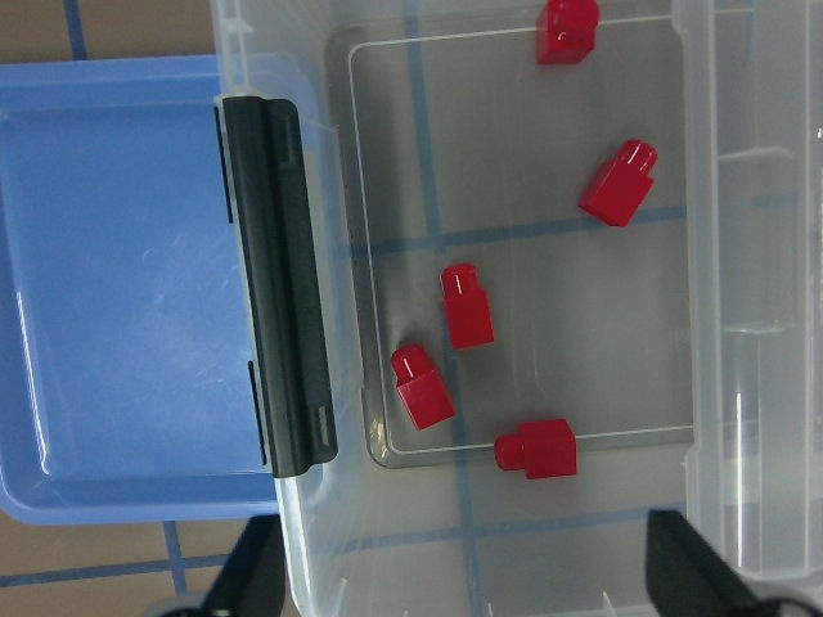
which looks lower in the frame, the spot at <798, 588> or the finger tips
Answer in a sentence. In the frame, the spot at <798, 588> appears lower than the finger tips.
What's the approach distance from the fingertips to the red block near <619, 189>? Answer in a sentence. For the fingertips to be even with the red block near <619, 189>, the arm must advance 255 mm.
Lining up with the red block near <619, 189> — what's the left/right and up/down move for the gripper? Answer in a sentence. For a straight-on approach to the red block near <619, 189>, shift the end effector 123 mm right and 111 mm up.
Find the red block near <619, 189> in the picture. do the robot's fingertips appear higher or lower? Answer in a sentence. The robot's fingertips are lower in the picture.
